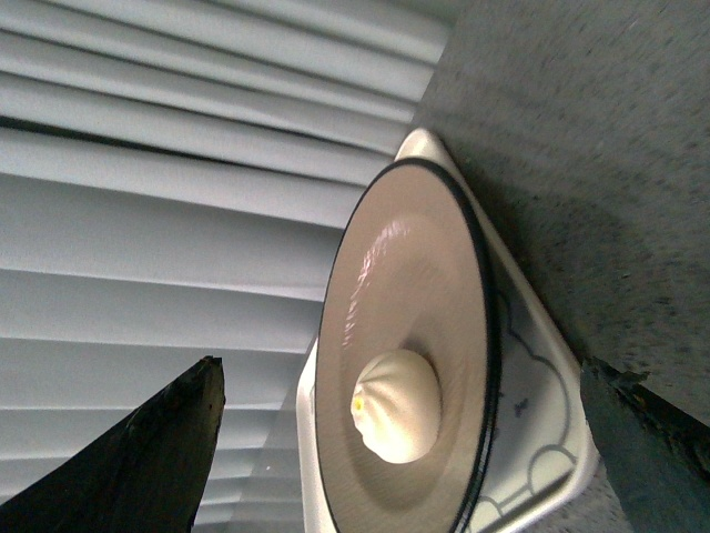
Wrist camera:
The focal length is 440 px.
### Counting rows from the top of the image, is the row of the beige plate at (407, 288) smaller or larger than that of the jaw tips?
smaller

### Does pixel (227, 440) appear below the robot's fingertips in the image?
yes

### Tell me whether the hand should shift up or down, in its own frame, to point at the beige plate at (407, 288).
down

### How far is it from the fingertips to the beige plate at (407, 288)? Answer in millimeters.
around 179 mm

